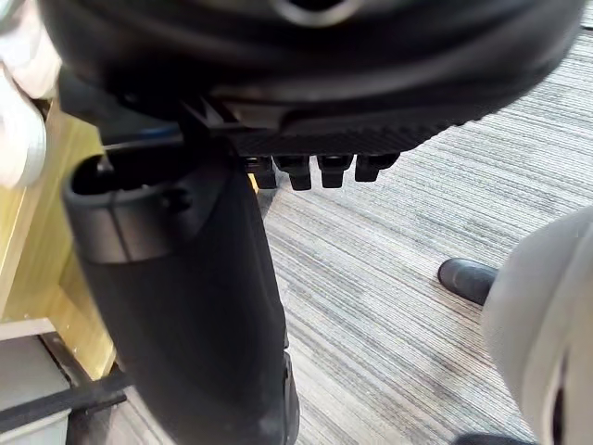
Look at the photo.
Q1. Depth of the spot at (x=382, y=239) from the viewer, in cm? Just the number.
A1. 56.0

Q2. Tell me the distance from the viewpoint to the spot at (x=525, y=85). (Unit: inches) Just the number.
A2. 2.0

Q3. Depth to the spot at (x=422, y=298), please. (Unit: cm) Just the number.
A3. 51.6

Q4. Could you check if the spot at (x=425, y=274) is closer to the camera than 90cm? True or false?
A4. True.

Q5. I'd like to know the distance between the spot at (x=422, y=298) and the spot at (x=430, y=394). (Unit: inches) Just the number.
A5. 6.5

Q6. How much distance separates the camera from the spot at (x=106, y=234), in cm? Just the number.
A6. 4.3

